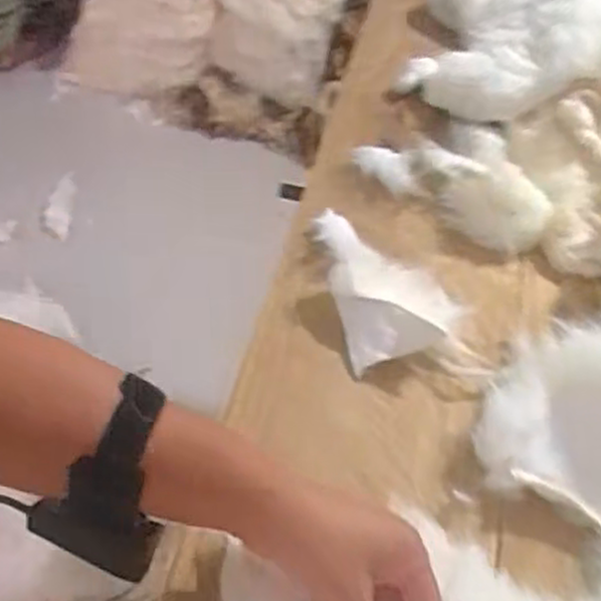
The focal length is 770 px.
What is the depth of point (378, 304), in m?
0.577
